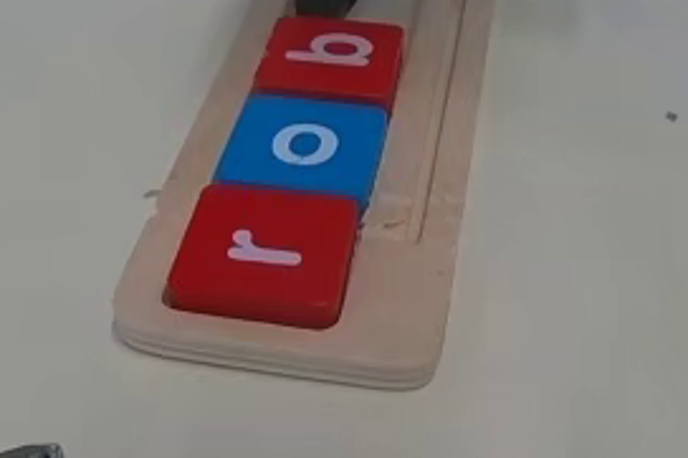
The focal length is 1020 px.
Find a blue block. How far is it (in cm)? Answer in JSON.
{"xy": [292, 142], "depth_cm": 23.9}
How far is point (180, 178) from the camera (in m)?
0.245
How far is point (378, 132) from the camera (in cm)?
24.2
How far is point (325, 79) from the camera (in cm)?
25.4
